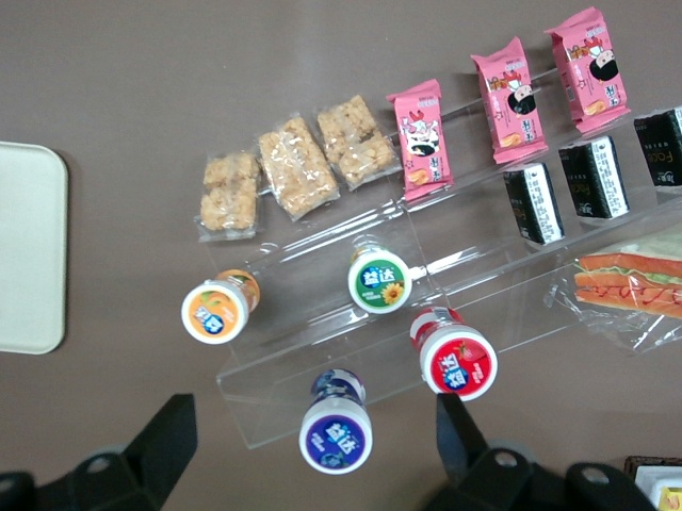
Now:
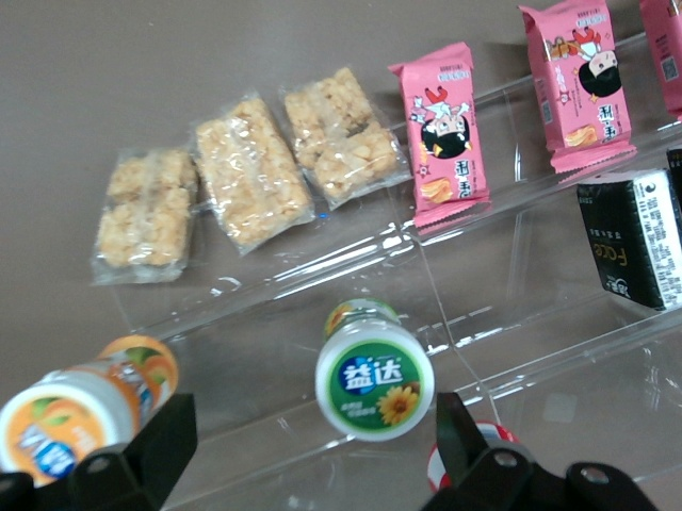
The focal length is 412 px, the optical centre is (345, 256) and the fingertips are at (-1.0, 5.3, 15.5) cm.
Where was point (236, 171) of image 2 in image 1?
[287, 167]
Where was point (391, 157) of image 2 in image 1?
[389, 155]
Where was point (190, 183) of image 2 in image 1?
[256, 175]
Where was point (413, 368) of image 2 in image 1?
[400, 273]
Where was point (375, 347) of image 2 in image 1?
[380, 261]
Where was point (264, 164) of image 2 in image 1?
[306, 161]
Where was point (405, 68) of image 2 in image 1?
[396, 99]
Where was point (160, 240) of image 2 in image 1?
[241, 212]
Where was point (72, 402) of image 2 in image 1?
[222, 294]
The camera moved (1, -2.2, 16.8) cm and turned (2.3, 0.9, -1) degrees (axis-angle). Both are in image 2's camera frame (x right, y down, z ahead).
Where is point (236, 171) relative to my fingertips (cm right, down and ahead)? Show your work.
Same point in image 1: (287, 167)
Lens distortion: small
With the camera's turn undone = (287, 167) rotated by (-2.3, -0.9, 1) degrees = (282, 183)
Parallax in x = 282 - 236 = 46 px
Pixels from centre = 282 - 345 = -63 px
Depth = (focal length * move right - pixels from centre * move ahead) / parallax = (412 * 1 - (-63) * 16.8) / 46 = (412 - (-1058.4)) / 46 = 1470.4 / 46 = 32.0 cm
Right of the camera = (x - centre x) * depth / focal length = (236 - 345) * 32.0 / 412 = -8.5 cm
Down from the camera = (y - centre y) * depth / focal length = (171 - 256) * 32.0 / 412 = -6.6 cm
Offset = (right, down, depth) - fingertips = (-8.5, -6.6, 32.0) - (-1.0, 5.3, 15.5) = (-7.5, -11.9, 16.5) cm
Between the fingers? no
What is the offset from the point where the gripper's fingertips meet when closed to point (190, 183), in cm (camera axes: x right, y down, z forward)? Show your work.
Same point in image 1: (256, 175)
Lens distortion: small
With the camera's turn undone = (256, 175) rotated by (-2.3, -0.9, 1) degrees = (251, 190)
Parallax in x = 251 - 190 = 61 px
Pixels from centre = 251 - 345 = -94 px
Depth = (focal length * move right - pixels from centre * move ahead) / parallax = (412 * 1 - (-94) * 16.8) / 61 = (412 - (-1579.2)) / 61 = 1991.2 / 61 = 32.6 cm
Right of the camera = (x - centre x) * depth / focal length = (190 - 345) * 32.6 / 412 = -12.3 cm
Down from the camera = (y - centre y) * depth / focal length = (183 - 256) * 32.6 / 412 = -5.8 cm
Offset = (right, down, depth) - fingertips = (-12.3, -5.8, 32.6) - (-1.0, 5.3, 15.5) = (-11.3, -11.1, 17.1) cm
Between the fingers? no
